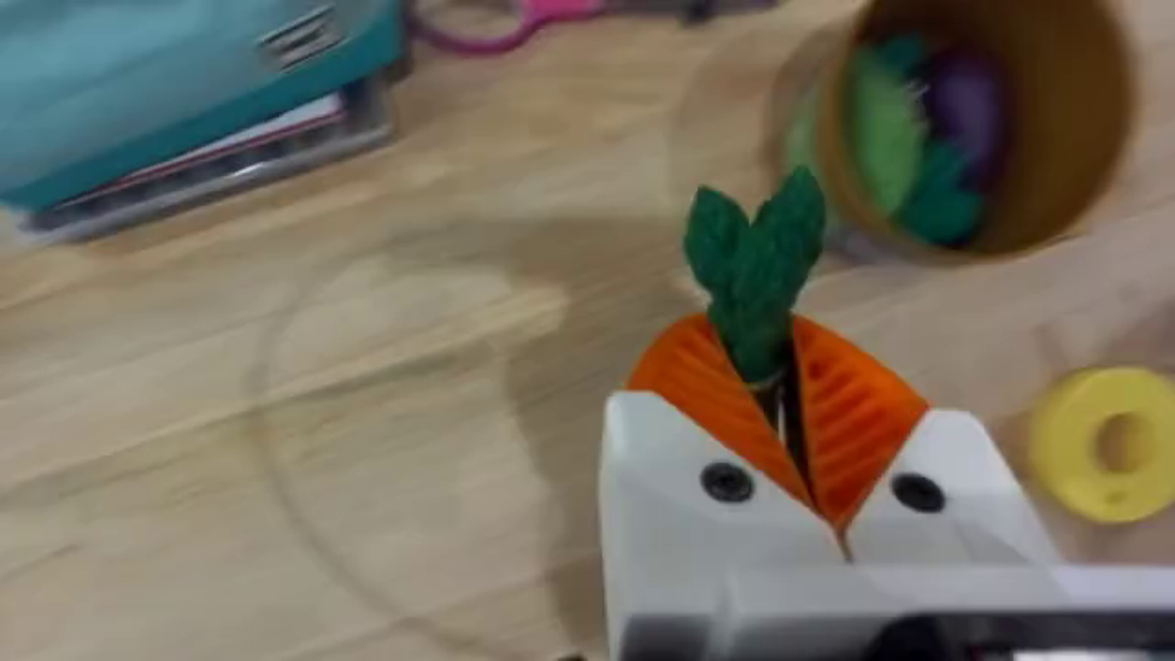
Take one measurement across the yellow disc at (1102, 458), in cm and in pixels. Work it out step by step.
Actual span ≈ 8.7 cm
Endpoints: (1102, 369), (1102, 520)
Apparent span = 520 - 369 = 151 px
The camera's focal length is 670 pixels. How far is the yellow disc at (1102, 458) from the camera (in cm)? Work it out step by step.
Depth = focal length * actual span / apparent span = 670 * 8.7 / 151 = 38.6 cm
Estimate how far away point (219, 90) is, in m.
0.335
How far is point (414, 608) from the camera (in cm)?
37.6
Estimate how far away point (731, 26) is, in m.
0.423
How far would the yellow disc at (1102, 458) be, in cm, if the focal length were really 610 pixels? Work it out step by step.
Depth = focal length * actual span / apparent span = 610 * 8.7 / 151 = 35.1 cm
